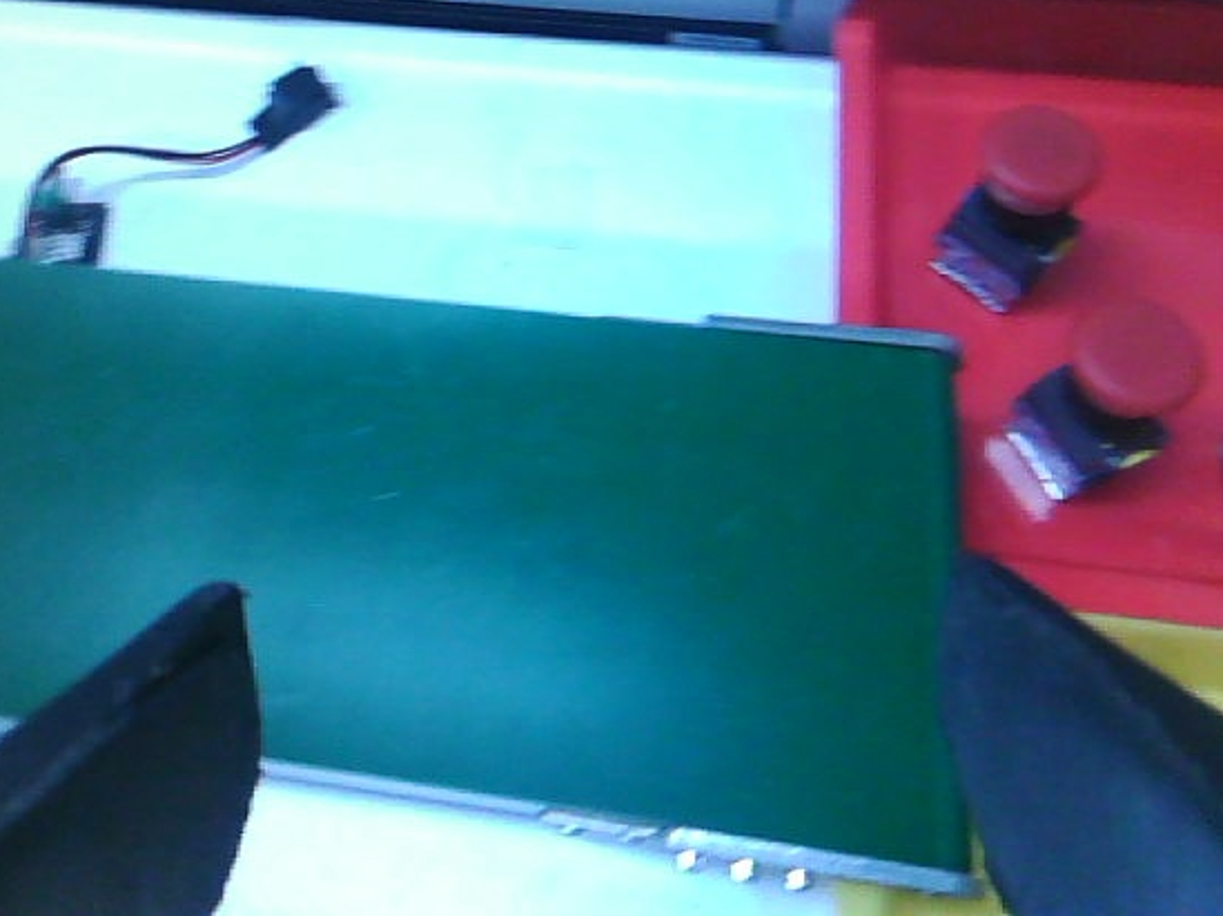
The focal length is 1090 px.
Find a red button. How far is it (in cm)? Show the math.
Position in the image: (1135, 348)
Edges: (1137, 301), (1137, 415)
Size in pixels = 415 - 301 = 114 px
Real size ≈ 3.5 cm
Distance from the camera = focal length * real size / size in pixels = 1090 * 3.5 / 114 = 33.5 cm
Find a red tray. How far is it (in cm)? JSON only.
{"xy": [1188, 90], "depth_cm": 45.6}
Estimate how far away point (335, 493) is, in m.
0.330
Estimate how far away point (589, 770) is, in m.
0.292
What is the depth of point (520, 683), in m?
0.303
